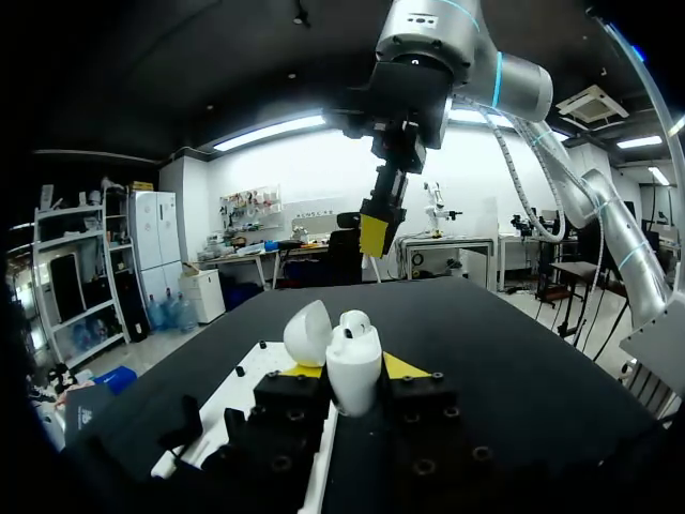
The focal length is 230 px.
[INFO] closest to lens, the surface at <457, 250> or the surface at <466, 414>: The surface at <466, 414>
[INFO] the surface at <347, 187> camera distance: 2991 millimeters
[INFO] straight-line distance the surface at <280, 342> to the white earbud case @ <353, 369>: 316 millimeters
[INFO] direct distance the surface at <335, 229>–the surface at <466, 414>: 2994 millimeters
[INFO] 3D dist the surface at <457, 250> to the surface at <404, 103>: 3190 millimeters
[INFO] depth order the white earbud case @ <353, 369> vs the surface at <396, 350> - farther: The surface at <396, 350>
[INFO] the surface at <280, 342> camera distance: 370 millimeters
